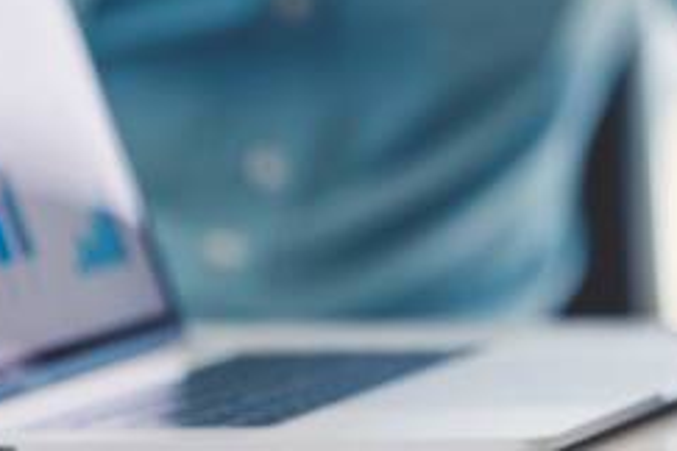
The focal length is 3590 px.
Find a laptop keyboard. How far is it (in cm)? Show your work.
Position in the image: (254, 391)
Opposite edges: (62, 424), (452, 354)
Size in pixels = √((452 − 62)² + (424 − 354)²) = 396 px
Actual size ≈ 15.5 cm
Distance = focal length × actual size / size in pixels = 3590 × 15.5 / 396 = 140.5 cm
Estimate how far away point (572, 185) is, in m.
1.90
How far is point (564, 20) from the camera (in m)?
1.91
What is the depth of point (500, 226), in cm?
188.6
